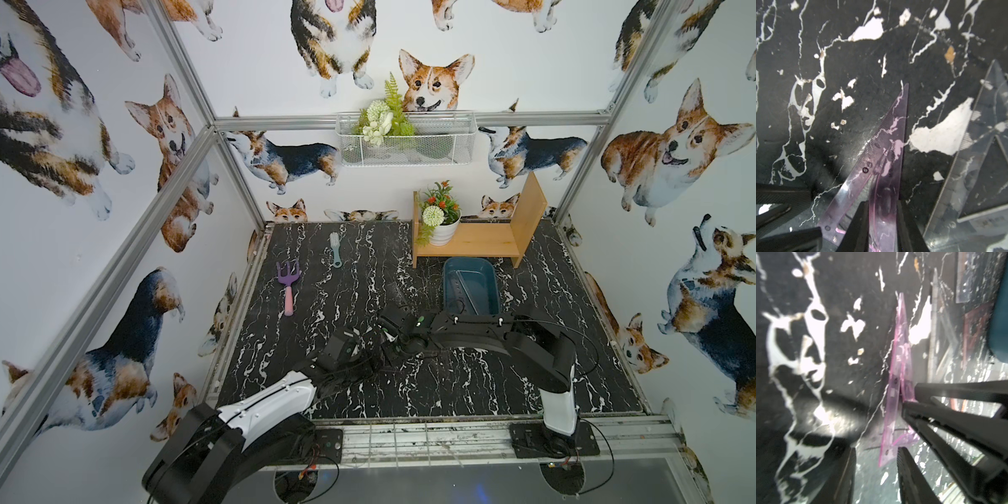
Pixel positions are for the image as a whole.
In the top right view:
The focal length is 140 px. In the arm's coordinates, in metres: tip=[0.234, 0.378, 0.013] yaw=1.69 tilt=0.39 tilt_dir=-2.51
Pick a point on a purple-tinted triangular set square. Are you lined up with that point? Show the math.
Purple-tinted triangular set square: at (890, 142)
Going straight down, the gripper lands at: (885, 203)
Offset right in the image ≈ 0.003 m
Offset up in the image ≈ 0.042 m
Image right, in the arm's axes = (cos(yaw), sin(yaw)) = (cos(1.69), sin(1.69)) = (-0.119, 0.993)
Image up, in the arm's axes = (-sin(yaw), cos(yaw)) = (-0.993, -0.119)
Move = offset right * image right + offset up * image up = 0.003 * (-0.119, 0.993) + 0.042 * (-0.993, -0.119) = (-0.042, -0.002) m
New position = tip + move = (0.234, 0.378) + (-0.042, -0.002) = (0.192, 0.376) m
Distance to move = sqrt((-0.042)^2 + (-0.002)^2) = 0.042 m
Lined up (within 0.02 m)? 0.042 >= 0.02, so no
